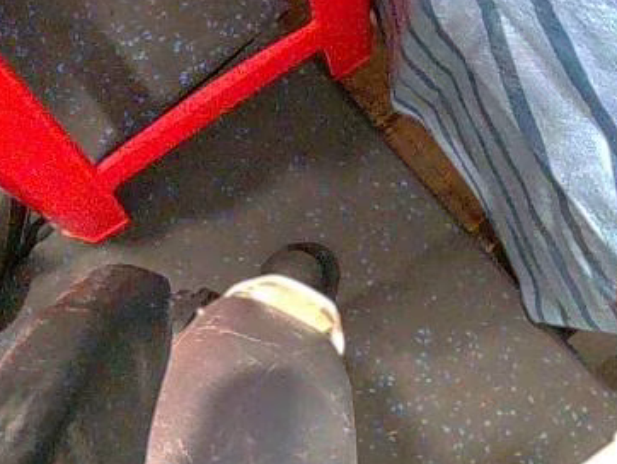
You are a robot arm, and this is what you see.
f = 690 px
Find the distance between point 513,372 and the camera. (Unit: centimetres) About 63.4 cm.
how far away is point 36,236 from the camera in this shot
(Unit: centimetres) Maybe 63.9 cm.
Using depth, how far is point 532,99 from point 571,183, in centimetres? Close to 5.4 cm.
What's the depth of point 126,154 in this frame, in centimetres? About 51.2 cm from the camera.
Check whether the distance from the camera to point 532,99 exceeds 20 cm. Yes.
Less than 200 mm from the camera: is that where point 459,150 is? No.
